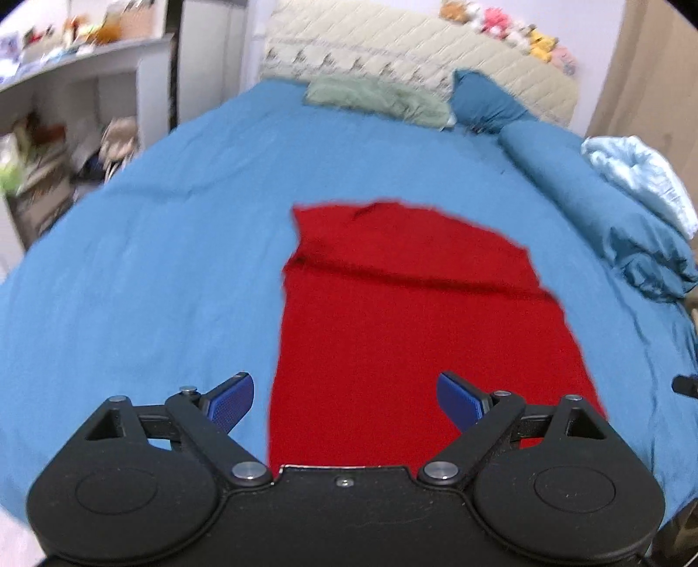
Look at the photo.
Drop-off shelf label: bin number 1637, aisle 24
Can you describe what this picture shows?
A robot gripper is held over a bed with a blue sheet and a red garment laid out on it, with pillows, a padded headboard and soft toys further back.
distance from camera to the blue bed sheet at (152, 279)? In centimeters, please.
36.5 cm
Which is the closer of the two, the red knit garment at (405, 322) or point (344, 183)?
the red knit garment at (405, 322)
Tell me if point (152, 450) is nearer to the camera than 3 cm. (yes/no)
no
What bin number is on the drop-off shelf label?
The bin number is 1637.
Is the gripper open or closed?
It is open.
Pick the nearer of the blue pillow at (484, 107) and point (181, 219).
point (181, 219)
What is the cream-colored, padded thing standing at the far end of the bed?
It is a quilted headboard.
